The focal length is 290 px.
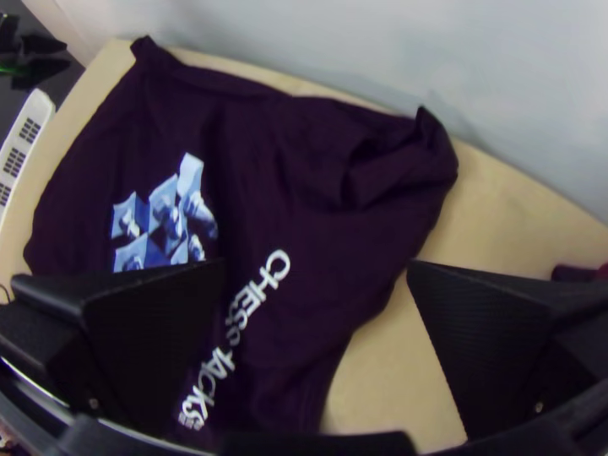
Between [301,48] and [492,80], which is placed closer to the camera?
[492,80]

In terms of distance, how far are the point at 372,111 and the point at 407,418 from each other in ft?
1.080

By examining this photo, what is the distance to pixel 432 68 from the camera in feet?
0.859

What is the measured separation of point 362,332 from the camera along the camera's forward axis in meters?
0.257

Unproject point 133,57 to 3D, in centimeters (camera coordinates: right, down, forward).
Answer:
(-35.8, -33.3, 44.3)

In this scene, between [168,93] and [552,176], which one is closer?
[552,176]

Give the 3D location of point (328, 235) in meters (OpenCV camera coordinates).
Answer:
(0.023, 0.007, 0.279)

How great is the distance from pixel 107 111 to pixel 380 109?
0.473 meters

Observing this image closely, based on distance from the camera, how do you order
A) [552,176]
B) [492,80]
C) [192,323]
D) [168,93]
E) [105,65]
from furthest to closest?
[105,65] → [168,93] → [552,176] → [492,80] → [192,323]

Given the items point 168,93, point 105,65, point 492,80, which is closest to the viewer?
point 492,80

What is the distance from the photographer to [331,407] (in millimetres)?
245

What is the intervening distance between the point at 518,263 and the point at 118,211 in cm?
49.4

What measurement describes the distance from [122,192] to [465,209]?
0.435 m

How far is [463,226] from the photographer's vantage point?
0.258 m

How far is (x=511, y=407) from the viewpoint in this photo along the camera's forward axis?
0.150ft

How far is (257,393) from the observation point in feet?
0.817

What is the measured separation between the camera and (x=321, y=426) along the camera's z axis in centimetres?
24.1

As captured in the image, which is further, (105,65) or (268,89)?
(105,65)

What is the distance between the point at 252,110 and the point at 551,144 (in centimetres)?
37.8

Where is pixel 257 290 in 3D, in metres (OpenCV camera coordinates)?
(-0.045, 0.062, 0.279)

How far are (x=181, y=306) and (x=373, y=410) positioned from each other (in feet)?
0.806

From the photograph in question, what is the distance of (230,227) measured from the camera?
304 millimetres

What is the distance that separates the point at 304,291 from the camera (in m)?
0.270
